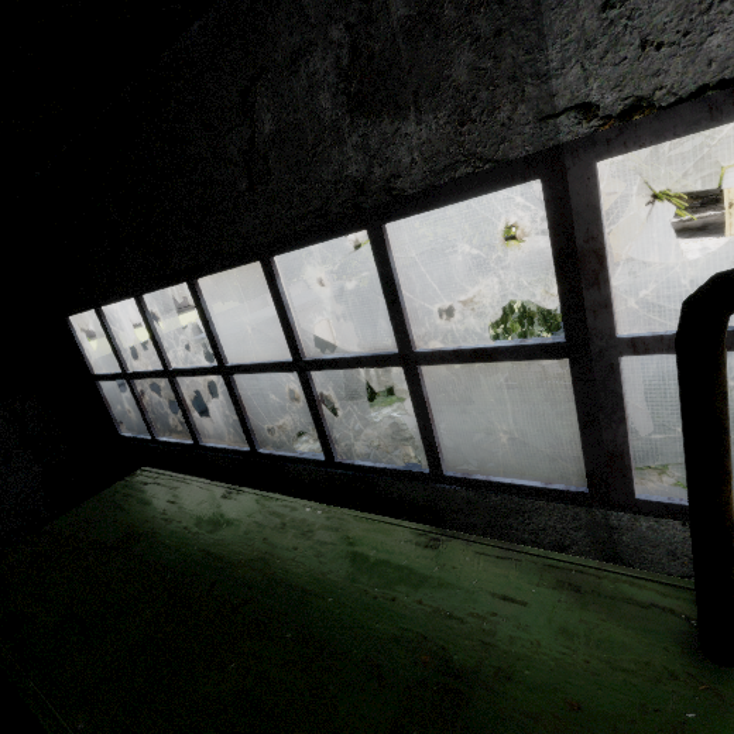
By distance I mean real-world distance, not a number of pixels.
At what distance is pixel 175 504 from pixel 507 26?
14.8 ft

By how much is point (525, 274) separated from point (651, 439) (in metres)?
18.4

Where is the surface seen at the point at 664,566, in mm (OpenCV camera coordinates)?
(2079, 1407, 3278)

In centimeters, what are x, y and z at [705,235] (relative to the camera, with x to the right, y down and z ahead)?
(1573, -617, 2182)

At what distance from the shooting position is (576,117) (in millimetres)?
2529

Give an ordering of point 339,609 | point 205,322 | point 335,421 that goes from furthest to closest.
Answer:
point 335,421
point 205,322
point 339,609

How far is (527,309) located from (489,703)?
745 inches

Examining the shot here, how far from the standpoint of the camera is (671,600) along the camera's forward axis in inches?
84.5

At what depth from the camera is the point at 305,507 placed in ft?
12.0

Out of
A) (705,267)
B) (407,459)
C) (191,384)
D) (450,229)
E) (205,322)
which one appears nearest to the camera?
(205,322)

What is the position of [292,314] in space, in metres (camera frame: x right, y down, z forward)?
(-0.76, -0.53, 4.49)

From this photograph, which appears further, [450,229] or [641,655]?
[450,229]

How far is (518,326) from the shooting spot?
16.9m

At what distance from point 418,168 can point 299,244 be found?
1331 mm

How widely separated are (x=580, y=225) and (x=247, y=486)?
16.7 feet

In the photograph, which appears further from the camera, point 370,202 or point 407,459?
point 407,459

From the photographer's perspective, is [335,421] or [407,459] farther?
[335,421]

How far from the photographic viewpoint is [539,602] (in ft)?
7.57

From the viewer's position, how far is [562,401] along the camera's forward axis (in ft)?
34.0

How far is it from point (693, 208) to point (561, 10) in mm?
35365

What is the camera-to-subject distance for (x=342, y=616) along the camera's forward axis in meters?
2.53

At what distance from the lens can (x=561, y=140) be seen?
2609 millimetres

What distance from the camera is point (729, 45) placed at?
6.96 ft
